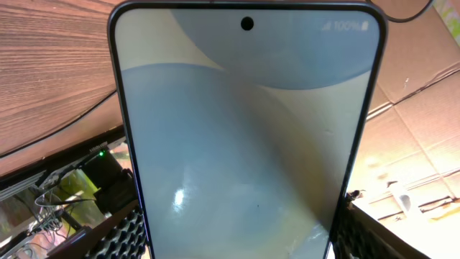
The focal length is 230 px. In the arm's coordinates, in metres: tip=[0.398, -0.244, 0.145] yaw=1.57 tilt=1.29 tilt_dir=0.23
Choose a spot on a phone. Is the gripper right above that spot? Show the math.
Phone: at (246, 76)
Going straight down, the gripper lands at: (228, 212)
Offset right in the picture ~ 0.036 m
Offset up in the picture ~ 0.022 m
Picture right, in the arm's axes = (cos(yaw), sin(yaw)) = (cos(1.57), sin(1.57)) = (0.001, 1.000)
Picture up, in the arm's axes = (-sin(yaw), cos(yaw)) = (-1.000, 0.001)
Move = offset right * picture right + offset up * picture up = 0.036 * (0.001, 1.000) + 0.022 * (-1.000, 0.001) = (-0.022, 0.036) m
New position = tip + move = (0.398, -0.244) + (-0.022, 0.036) = (0.376, -0.208) m
Length of the move = sqrt((-0.022)**2 + 0.036**2) = 0.042 m
Lined up (within 0.02 m)? 0.042 >= 0.02, so no
